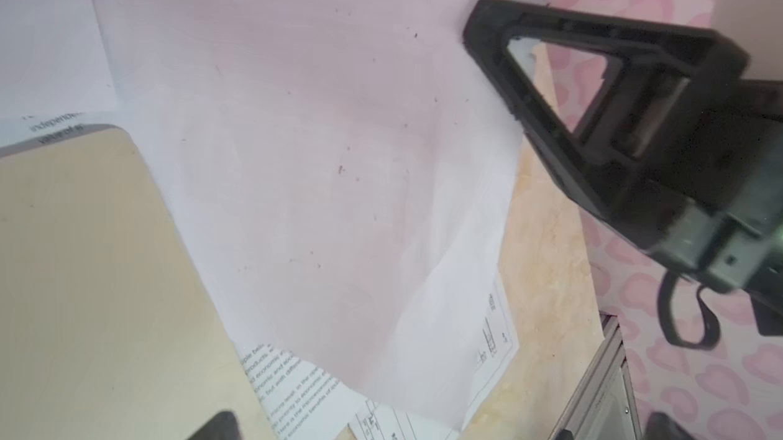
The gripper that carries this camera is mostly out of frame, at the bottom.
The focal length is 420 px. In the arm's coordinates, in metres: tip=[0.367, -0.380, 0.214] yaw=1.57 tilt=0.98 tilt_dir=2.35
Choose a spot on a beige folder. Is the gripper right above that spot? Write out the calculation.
Beige folder: at (48, 360)
Spot straight below the gripper: (174, 344)
Offset right in the picture ≈ -0.049 m
Offset up in the picture ≈ 0.000 m
Picture right, in the arm's axes = (cos(yaw), sin(yaw)) = (cos(1.57), sin(1.57)) = (0.001, 1.000)
Picture up, in the arm's axes = (-sin(yaw), cos(yaw)) = (-1.000, 0.001)
Move = offset right * picture right + offset up * picture up = -0.049 * (0.001, 1.000) + 0.000 * (-1.000, 0.001) = (0.000, -0.049) m
Target = tip + move = (0.367, -0.380) + (0.000, -0.049) = (0.367, -0.429) m
Length of the move = sqrt(0.000^2 + (-0.049)^2) = 0.049 m
Lined up (within 0.02 m)? 0.049 >= 0.02, so no
